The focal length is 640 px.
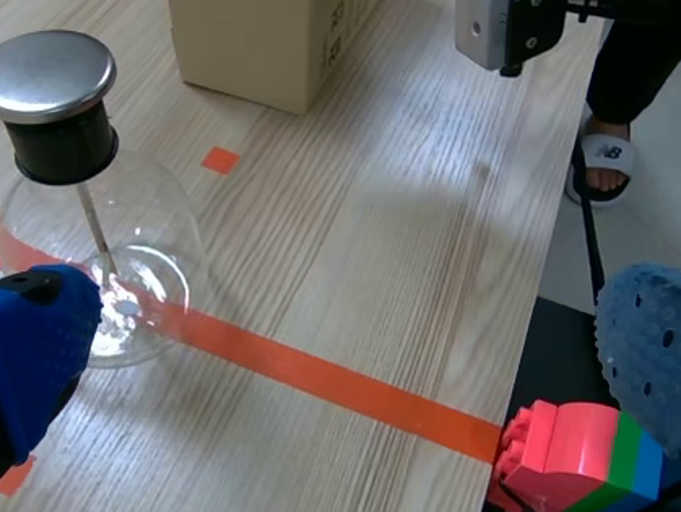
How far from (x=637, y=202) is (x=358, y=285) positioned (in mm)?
1275

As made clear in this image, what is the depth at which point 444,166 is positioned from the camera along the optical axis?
1.354 ft

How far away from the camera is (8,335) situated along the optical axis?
8.6 centimetres

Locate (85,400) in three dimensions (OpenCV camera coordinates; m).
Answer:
(-0.126, 0.071, 0.305)

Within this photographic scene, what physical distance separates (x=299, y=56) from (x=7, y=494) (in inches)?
11.34

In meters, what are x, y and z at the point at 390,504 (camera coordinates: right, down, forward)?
(0.022, 0.112, 0.287)

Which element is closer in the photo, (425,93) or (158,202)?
(158,202)

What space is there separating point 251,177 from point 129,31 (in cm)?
17.8

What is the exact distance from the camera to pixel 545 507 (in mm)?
288

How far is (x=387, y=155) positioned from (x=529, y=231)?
100 millimetres

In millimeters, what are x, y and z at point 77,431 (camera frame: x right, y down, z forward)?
(-126, 84, 297)

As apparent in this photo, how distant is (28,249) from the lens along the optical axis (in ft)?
0.86

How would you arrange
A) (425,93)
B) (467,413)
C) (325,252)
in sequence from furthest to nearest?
(425,93), (325,252), (467,413)

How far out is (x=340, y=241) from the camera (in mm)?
373

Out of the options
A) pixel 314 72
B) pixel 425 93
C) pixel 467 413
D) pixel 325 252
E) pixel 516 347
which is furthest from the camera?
pixel 425 93

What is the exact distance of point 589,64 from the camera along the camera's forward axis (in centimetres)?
47.9

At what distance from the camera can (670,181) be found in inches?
58.68

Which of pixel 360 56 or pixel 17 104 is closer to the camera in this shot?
pixel 17 104

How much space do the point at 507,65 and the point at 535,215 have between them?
0.378ft

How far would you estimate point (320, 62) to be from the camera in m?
0.42

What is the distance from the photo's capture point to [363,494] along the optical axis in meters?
0.29

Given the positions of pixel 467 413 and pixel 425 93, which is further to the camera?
pixel 425 93

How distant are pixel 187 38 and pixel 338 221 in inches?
6.30
